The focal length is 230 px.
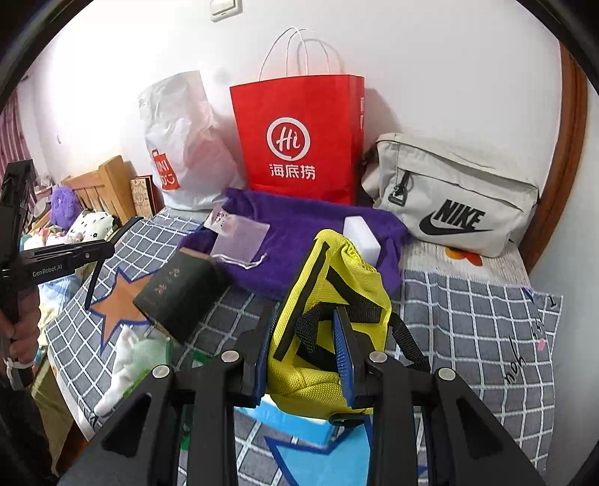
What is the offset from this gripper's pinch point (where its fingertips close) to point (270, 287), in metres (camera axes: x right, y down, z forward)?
(-0.045, 0.007, 0.167)

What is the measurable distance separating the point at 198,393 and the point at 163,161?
489 mm

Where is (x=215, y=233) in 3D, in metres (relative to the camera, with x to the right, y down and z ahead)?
(-0.167, -0.040, 0.410)

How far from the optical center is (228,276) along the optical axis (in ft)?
1.057

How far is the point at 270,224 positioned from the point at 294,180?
3.91 inches

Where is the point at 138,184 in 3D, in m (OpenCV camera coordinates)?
(-0.689, -0.292, 0.745)

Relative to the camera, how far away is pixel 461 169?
0.301 meters

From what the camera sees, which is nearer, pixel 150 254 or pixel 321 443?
pixel 321 443

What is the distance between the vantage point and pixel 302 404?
87mm

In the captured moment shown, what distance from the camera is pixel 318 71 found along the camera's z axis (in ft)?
1.202

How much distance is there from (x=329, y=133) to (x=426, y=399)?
0.383 meters

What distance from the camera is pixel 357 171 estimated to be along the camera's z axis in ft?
1.373

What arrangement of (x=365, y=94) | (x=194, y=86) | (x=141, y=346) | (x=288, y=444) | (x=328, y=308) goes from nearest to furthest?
1. (x=328, y=308)
2. (x=288, y=444)
3. (x=141, y=346)
4. (x=194, y=86)
5. (x=365, y=94)

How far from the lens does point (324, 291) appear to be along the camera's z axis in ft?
0.410

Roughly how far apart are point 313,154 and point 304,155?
1.8cm

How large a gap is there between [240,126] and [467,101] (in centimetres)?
46.5

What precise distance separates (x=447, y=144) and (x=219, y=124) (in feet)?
1.812

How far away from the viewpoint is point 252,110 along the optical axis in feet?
1.182

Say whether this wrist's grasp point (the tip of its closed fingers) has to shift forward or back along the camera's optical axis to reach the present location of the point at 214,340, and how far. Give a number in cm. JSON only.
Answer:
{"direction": "forward", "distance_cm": 14.4}

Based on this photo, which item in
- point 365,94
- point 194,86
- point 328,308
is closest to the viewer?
point 328,308

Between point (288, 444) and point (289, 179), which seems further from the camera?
point (289, 179)

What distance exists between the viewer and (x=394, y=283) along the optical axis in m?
0.284

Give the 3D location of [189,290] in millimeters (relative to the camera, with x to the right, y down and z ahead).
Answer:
(-148, 46, 269)

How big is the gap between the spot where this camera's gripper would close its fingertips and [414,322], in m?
0.206

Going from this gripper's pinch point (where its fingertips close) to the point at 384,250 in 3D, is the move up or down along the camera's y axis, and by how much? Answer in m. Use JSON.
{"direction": "up", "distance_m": 0.042}

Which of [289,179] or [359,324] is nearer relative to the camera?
[359,324]

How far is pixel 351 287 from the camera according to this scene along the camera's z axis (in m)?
0.143
